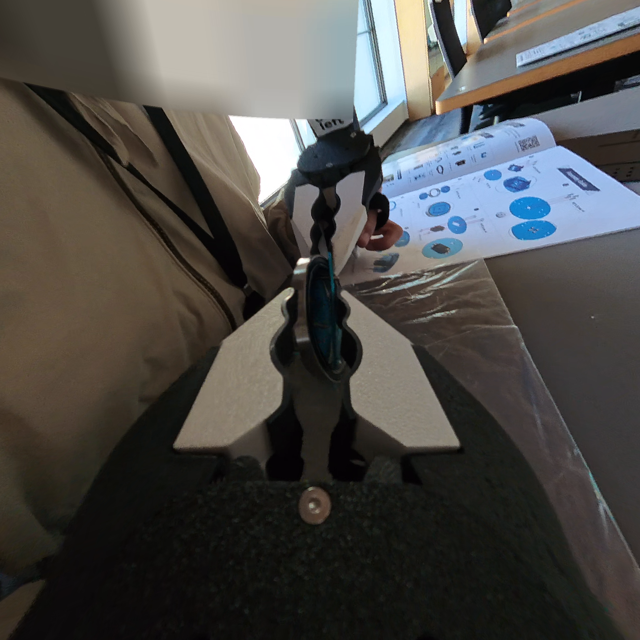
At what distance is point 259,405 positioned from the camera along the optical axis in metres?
0.07

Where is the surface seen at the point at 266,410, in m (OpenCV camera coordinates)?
(-0.014, 0.024, 0.072)

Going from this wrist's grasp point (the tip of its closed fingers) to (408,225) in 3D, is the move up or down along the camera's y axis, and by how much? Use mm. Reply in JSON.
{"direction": "up", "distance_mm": 109}

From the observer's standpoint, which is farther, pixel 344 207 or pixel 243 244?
pixel 243 244

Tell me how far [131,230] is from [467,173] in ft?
1.43

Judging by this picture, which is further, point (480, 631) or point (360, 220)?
point (360, 220)

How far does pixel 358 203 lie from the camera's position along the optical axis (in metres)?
0.22

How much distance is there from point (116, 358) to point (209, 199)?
0.539ft

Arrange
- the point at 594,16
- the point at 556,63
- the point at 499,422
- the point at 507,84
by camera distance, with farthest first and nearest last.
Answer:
1. the point at 594,16
2. the point at 507,84
3. the point at 556,63
4. the point at 499,422

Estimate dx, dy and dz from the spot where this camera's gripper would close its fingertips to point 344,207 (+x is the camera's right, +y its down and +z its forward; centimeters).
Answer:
(2.2, -7.9, 7.3)

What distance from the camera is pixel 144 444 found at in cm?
6.4

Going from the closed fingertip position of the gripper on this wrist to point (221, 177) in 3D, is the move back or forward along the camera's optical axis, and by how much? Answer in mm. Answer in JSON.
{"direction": "forward", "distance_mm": 129}

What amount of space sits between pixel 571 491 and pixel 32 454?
28.8 centimetres

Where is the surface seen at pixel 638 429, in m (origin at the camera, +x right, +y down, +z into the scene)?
(0.156, 0.054, 0.131)

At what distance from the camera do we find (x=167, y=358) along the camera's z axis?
0.22m

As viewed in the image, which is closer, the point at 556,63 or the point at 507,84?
the point at 556,63

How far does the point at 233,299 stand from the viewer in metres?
0.29

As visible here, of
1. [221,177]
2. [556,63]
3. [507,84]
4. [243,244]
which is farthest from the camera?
[507,84]

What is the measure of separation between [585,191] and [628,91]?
31.1 centimetres

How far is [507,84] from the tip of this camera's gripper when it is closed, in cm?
98.4

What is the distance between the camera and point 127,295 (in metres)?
0.20

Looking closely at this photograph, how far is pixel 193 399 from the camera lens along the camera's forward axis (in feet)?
0.25

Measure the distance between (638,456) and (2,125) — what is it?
37.2 cm

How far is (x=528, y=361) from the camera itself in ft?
0.57

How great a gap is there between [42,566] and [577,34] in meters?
1.50

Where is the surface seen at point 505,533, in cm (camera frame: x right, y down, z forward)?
(3.4, 3.9, 4.9)

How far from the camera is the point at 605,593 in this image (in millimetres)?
101
